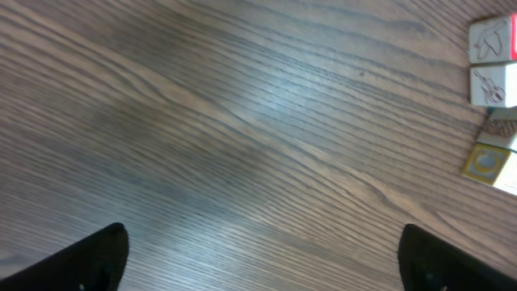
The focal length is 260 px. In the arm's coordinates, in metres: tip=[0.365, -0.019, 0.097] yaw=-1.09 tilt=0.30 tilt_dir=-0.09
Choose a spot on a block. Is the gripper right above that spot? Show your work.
Block: pixel (493, 39)
Where the gripper would land: (235, 162)
Gap right in the picture ≈ 0.182 m
Gap up in the picture ≈ 0.090 m
Picture right, in the arm's axes = (cos(yaw), sin(yaw)) = (cos(-1.09), sin(-1.09)) = (0.462, -0.887)
Picture up, in the arm's axes = (-sin(yaw), cos(yaw)) = (0.887, 0.462)
Move = gap right * picture right + gap up * picture up = 0.182 * (0.462, -0.887) + 0.090 * (0.887, 0.462) = (0.164, -0.120) m
New position = tip + move = (0.365, -0.019) + (0.164, -0.120) = (0.529, -0.139) m
Length of the move = sqrt(0.164^2 + (-0.120)^2) = 0.203 m
Lined up (within 0.02 m)? 0.203 >= 0.02, so no
